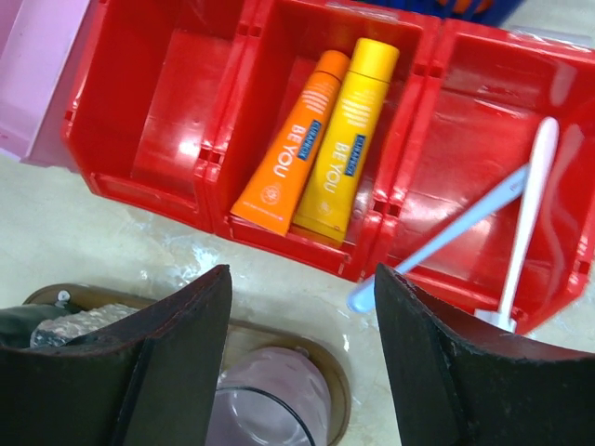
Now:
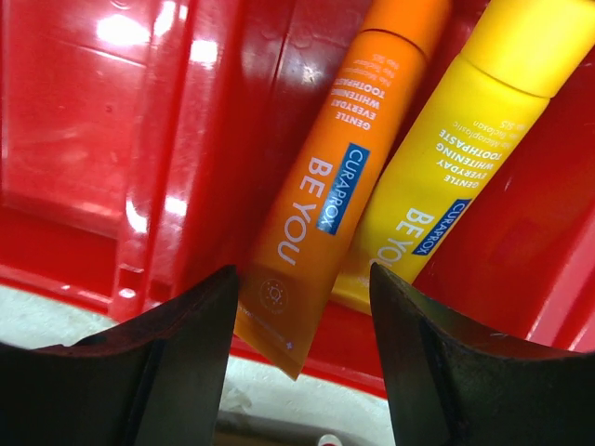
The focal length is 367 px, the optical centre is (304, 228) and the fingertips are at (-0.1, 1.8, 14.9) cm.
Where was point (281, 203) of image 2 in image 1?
[275, 146]
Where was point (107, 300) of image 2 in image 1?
[188, 204]
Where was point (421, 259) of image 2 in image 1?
[351, 180]
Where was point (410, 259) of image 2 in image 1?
[345, 180]
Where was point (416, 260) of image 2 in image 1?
[349, 180]
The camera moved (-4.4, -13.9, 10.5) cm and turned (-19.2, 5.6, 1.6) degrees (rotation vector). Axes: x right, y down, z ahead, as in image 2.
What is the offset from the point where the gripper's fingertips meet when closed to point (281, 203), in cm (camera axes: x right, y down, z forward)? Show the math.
Same point in image 1: (275, 146)
Lens distortion: small
With the camera's turn undone = (275, 146) rotated by (19.2, -5.6, -1.6) degrees = (226, 0)
Shift in y = 0 - 203 = -203 px
Pixels from centre = 0 - 228 = -228 px
Depth = (focal length * move down - pixels from centre * move ahead) / shift = (367 * (-13.9) - (-228) * 10.5) / (-203) = (-5101.3 - (-2394)) / (-203) = -2707.3 / (-203) = 13.3 cm
Right of the camera = (x - centre x) * depth / focal length = (281 - 304) * 13.3 / 367 = -0.8 cm
Down from the camera = (y - centre y) * depth / focal length = (203 - 228) * 13.3 / 367 = -0.9 cm
From the fingertips = (right, down, depth) - fingertips = (-0.8, -0.9, 13.3) - (-0.1, 1.8, 14.9) = (-0.7, -2.7, -1.6) cm
Between the fingers? no
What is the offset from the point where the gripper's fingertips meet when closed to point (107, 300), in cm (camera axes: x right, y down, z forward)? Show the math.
Same point in image 1: (188, 204)
Lens distortion: small
With the camera's turn undone = (188, 204) rotated by (19.2, -5.6, -1.6) degrees = (133, 73)
Shift in y = 73 - 300 = -227 px
Pixels from centre = 73 - 228 = -155 px
Depth = (focal length * move down - pixels from centre * move ahead) / shift = (367 * (-13.9) - (-155) * 10.5) / (-227) = (-5101.3 - (-1627.5)) / (-227) = -3473.8 / (-227) = 15.3 cm
Right of the camera = (x - centre x) * depth / focal length = (107 - 304) * 15.3 / 367 = -8.2 cm
Down from the camera = (y - centre y) * depth / focal length = (300 - 228) * 15.3 / 367 = 3.0 cm
From the fingertips = (right, down, depth) - fingertips = (-8.2, 3.0, 15.3) - (-0.1, 1.8, 14.9) = (-8.1, 1.2, 0.4) cm
Between the fingers? no
